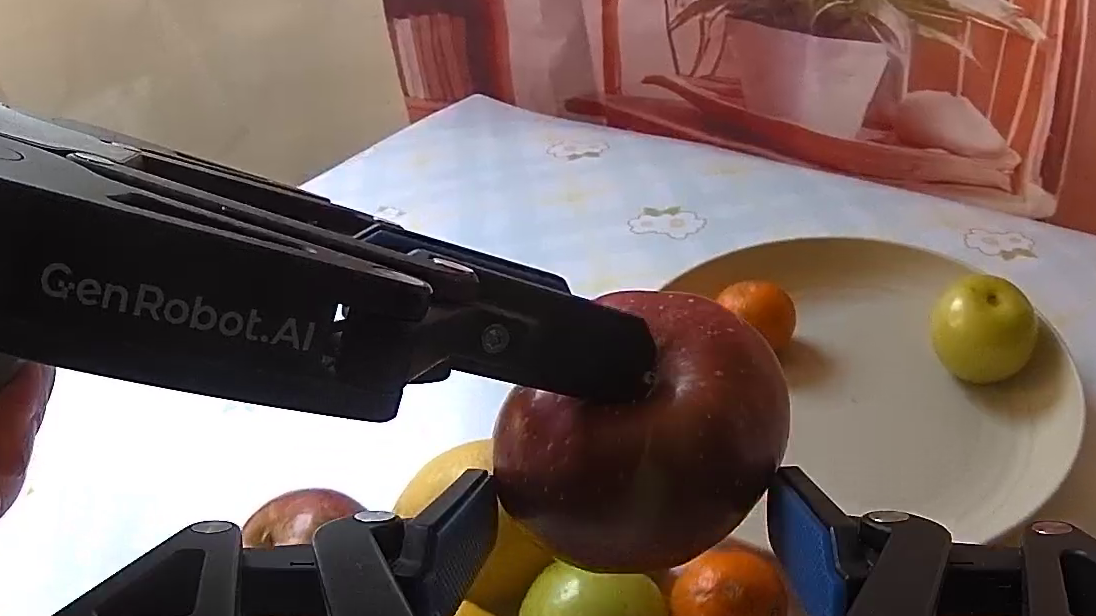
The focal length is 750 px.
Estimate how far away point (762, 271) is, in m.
0.368
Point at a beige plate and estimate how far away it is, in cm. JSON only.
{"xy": [886, 429], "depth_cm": 29.3}
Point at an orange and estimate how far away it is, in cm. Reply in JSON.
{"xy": [730, 596], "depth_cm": 20.5}
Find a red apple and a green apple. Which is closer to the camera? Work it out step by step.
Red apple: at (625, 488), depth ≈ 12.7 cm
Green apple: at (986, 325), depth ≈ 28.7 cm
Comparison: 12.7 < 28.7
Closer: red apple
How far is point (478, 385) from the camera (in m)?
0.345
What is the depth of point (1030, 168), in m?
0.513
